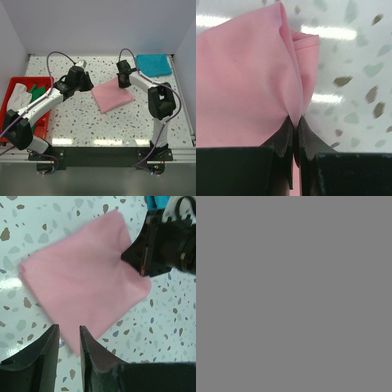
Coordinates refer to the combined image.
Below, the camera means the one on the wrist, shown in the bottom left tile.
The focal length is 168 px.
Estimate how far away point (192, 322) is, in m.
0.514
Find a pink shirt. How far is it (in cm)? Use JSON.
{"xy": [80, 277], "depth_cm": 32.9}
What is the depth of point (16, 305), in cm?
29.2
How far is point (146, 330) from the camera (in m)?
0.427
